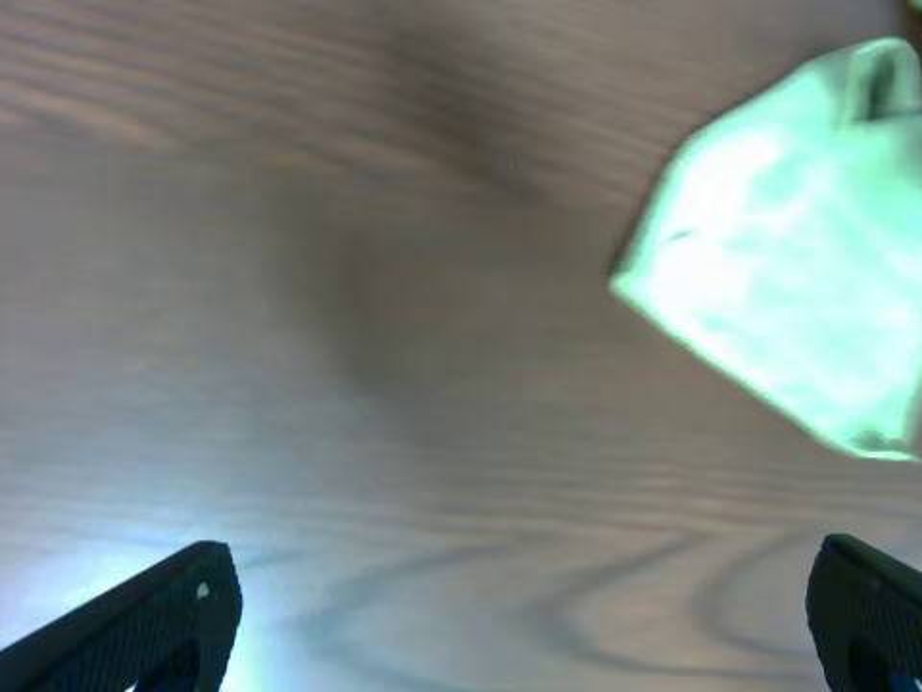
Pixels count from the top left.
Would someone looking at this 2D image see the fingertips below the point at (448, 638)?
no

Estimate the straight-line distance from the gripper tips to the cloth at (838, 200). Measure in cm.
approx. 40.0 cm

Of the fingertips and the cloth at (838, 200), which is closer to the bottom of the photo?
the fingertips

